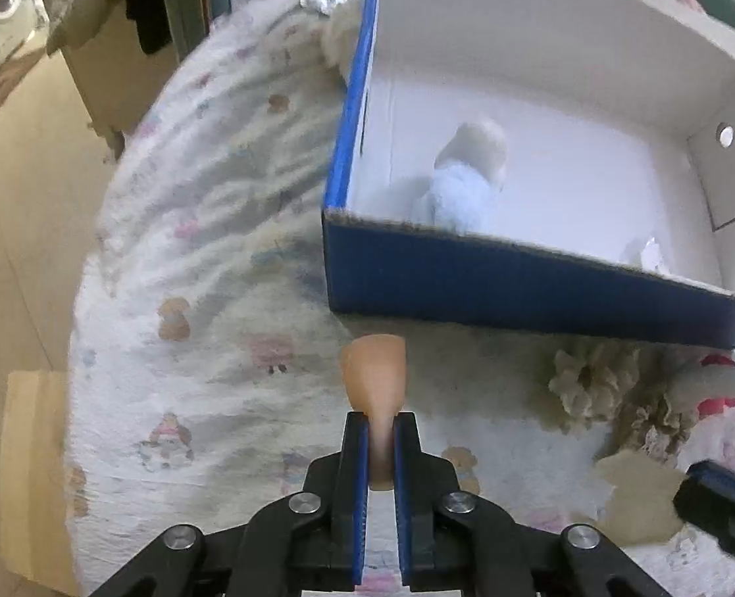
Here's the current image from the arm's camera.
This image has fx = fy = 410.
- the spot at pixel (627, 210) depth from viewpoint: 26cm.
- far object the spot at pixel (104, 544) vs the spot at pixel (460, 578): The spot at pixel (104, 544).
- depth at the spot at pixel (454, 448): 19cm.
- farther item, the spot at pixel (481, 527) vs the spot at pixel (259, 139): The spot at pixel (259, 139).
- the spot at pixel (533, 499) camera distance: 18cm.
